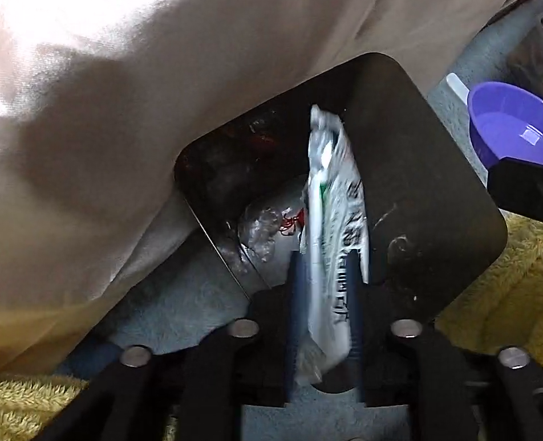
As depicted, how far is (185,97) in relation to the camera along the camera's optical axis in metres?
0.13

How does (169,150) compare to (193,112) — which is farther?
(169,150)

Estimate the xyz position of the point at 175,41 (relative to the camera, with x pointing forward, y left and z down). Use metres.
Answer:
(0.091, 0.030, -0.051)

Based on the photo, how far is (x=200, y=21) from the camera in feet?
0.29

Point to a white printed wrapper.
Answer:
(335, 228)

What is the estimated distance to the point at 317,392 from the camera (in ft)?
1.41

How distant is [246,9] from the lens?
97mm

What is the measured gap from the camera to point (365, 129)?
236mm

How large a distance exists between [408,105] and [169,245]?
0.23 meters

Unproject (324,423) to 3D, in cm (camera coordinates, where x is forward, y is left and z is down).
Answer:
(42.2, -6.0, 28.2)

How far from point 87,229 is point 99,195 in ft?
0.09

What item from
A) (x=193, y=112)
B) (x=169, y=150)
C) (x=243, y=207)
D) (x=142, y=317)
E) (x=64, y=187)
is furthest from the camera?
(x=142, y=317)

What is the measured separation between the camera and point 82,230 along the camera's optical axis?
153 millimetres

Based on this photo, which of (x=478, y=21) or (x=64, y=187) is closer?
(x=64, y=187)

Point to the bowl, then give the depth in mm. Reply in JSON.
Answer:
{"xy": [531, 134], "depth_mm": 133}

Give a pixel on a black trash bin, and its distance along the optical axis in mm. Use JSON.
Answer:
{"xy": [417, 205], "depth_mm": 233}

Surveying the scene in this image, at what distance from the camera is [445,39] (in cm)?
24.9

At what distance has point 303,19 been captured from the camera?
125mm

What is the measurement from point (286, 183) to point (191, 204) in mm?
63
